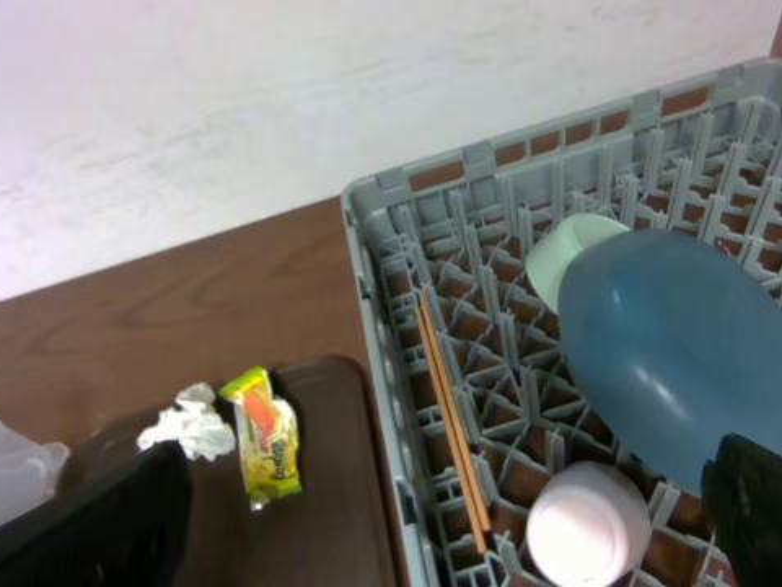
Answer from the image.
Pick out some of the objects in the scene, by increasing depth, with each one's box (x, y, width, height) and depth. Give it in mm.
- white cup: [526, 463, 126, 124], 299 mm
- dark brown tray: [60, 357, 338, 230], 425 mm
- white cup: [526, 214, 103, 99], 429 mm
- wooden chopstick: [417, 292, 72, 262], 433 mm
- crumpled white paper: [137, 383, 98, 78], 476 mm
- yellow snack packet: [220, 367, 81, 143], 484 mm

